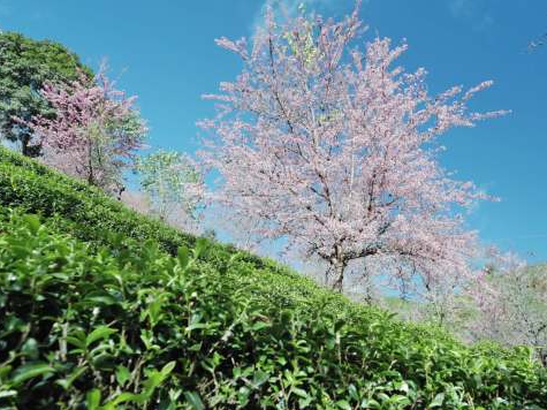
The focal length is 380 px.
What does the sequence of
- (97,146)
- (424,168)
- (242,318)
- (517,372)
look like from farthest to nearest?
(97,146) > (424,168) > (517,372) > (242,318)

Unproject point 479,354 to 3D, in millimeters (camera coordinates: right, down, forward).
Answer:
(1737, 1253, 3094)

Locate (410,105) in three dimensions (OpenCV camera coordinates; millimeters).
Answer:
(4285, -3108, 11527)

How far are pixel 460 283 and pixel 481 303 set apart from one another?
8064 millimetres

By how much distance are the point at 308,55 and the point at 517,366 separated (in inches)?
459

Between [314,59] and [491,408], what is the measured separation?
1206 cm

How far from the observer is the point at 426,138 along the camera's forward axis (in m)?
11.9

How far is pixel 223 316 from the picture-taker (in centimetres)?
190

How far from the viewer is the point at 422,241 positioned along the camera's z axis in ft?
37.6

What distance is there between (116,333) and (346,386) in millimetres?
1216

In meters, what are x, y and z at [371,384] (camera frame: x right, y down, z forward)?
(0.55, 0.99, 2.08)

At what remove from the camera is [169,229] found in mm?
9258

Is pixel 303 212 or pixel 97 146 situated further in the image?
pixel 97 146

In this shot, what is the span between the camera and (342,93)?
12.7 m

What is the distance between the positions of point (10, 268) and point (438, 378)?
7.82ft

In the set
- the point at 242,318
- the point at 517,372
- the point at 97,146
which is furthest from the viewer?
the point at 97,146

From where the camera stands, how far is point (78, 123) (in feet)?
76.0

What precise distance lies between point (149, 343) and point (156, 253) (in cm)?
77

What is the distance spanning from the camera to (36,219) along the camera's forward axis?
7.19ft

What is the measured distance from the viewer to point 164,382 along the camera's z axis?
1651 mm

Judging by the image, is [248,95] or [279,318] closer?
[279,318]

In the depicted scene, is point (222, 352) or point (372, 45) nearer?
point (222, 352)

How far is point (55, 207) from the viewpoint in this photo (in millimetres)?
7307
